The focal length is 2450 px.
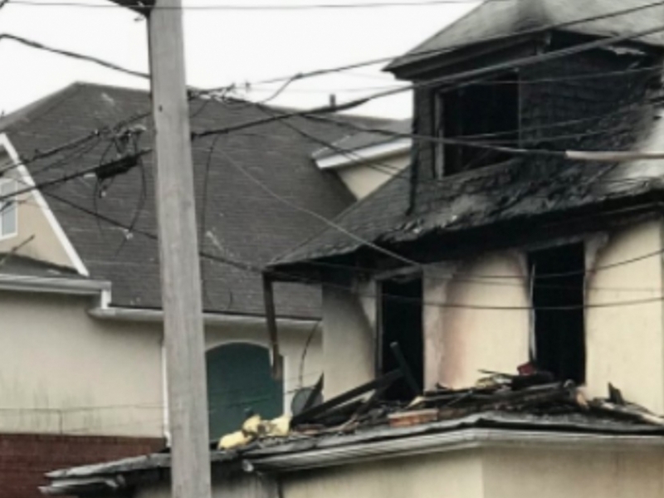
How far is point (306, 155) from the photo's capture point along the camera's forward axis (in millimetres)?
41833

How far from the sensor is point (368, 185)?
1613 inches

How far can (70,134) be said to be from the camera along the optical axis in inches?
1536

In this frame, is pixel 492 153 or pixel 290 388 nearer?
pixel 492 153

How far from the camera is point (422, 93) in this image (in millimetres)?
29186

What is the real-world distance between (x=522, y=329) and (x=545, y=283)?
1.87 feet

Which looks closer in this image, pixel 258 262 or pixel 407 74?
pixel 407 74

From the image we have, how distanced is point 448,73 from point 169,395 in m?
10.1

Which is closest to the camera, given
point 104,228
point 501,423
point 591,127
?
point 501,423

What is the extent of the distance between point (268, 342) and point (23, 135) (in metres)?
4.92

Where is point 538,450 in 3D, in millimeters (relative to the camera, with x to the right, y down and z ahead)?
(1993, 1946, 23680)

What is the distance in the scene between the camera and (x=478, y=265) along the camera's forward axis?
27.5 metres

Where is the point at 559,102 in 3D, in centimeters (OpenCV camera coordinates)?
(256, -165, 2753)

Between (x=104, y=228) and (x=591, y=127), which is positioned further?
(x=104, y=228)

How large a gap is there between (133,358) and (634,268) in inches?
512

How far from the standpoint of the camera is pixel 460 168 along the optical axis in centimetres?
2849

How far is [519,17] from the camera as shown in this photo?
27.8 meters

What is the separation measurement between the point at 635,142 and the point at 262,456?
17.1 feet

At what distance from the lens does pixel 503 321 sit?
27.1 metres

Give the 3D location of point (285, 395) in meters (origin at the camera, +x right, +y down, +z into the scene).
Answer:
(-0.72, 2.24, 37.46)

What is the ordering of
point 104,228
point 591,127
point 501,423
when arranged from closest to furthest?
point 501,423 → point 591,127 → point 104,228

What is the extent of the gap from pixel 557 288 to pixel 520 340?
72 cm

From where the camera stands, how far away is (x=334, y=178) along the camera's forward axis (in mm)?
41478
